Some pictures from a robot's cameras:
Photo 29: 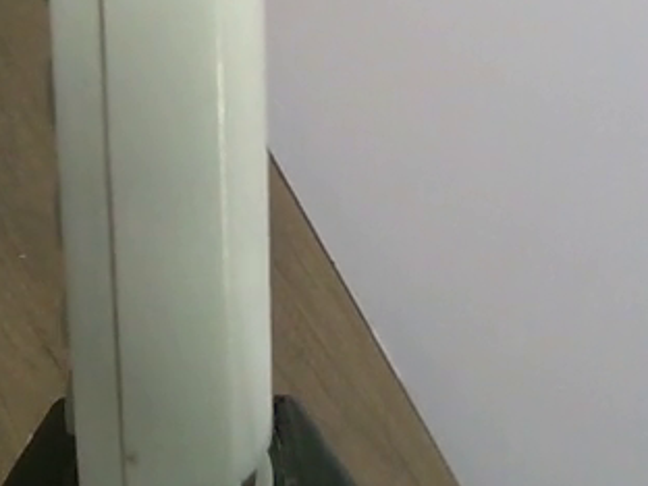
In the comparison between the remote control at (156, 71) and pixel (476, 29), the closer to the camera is the remote control at (156, 71).
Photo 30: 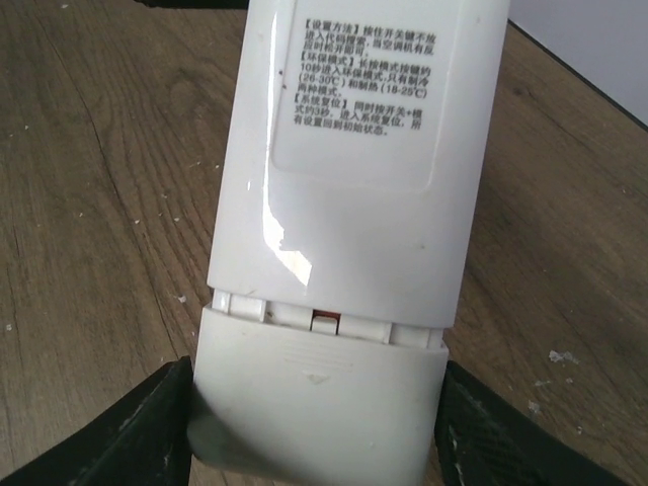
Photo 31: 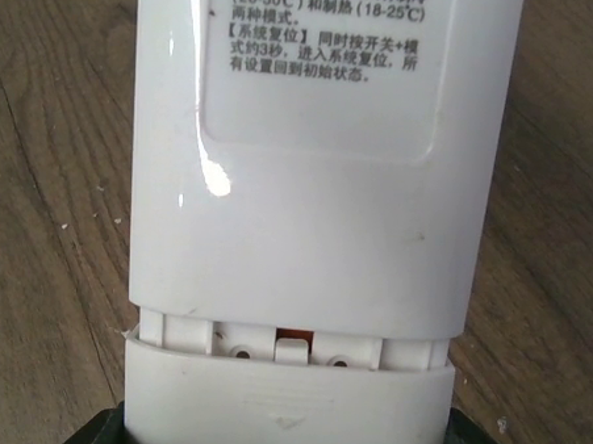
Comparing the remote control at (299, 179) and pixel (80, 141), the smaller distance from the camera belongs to the remote control at (299, 179).
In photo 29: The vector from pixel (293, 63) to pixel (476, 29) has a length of 119 mm.
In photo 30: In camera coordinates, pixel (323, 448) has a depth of 83 mm.
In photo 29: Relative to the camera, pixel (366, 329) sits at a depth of 586 mm.
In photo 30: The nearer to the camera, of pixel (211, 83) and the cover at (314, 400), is the cover at (314, 400).
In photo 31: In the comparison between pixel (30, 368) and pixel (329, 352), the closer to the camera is pixel (329, 352).
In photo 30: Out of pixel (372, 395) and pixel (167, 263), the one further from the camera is pixel (167, 263).
